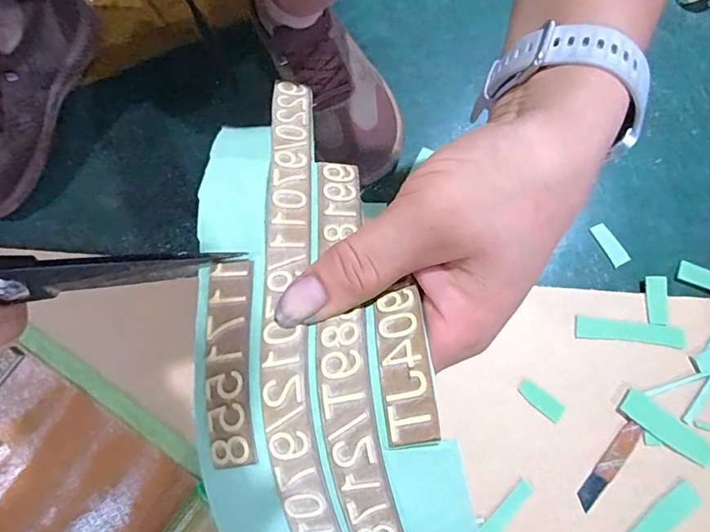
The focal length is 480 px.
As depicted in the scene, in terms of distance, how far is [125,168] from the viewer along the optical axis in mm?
541

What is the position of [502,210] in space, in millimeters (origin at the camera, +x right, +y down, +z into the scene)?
(45, -17, 140)

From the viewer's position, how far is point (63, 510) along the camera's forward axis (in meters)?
0.465

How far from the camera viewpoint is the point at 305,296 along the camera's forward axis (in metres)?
0.156

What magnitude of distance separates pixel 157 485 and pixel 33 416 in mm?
139

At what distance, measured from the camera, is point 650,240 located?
0.466 metres

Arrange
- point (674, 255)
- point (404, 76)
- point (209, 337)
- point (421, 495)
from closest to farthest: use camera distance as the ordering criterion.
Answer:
point (421, 495)
point (209, 337)
point (674, 255)
point (404, 76)

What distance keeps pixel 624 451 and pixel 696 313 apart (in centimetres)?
15.6

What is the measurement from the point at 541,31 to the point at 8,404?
0.547 metres

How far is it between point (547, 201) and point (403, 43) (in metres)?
0.473

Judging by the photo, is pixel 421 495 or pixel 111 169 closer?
pixel 421 495

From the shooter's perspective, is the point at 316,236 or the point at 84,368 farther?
the point at 84,368

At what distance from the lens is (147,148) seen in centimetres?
54.5

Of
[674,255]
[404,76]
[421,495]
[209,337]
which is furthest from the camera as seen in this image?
[404,76]

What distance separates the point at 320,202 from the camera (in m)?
0.187

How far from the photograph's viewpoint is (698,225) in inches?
18.36

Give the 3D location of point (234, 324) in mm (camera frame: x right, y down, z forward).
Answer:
(-39, 19, 163)

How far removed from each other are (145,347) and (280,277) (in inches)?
14.48

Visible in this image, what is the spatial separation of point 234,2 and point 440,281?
0.511 meters

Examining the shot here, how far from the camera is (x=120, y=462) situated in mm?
467

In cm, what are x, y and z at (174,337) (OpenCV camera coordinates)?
(-17.3, 7.0, 48.4)

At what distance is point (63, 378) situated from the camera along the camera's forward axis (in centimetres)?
48.3

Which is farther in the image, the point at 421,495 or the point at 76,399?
the point at 76,399
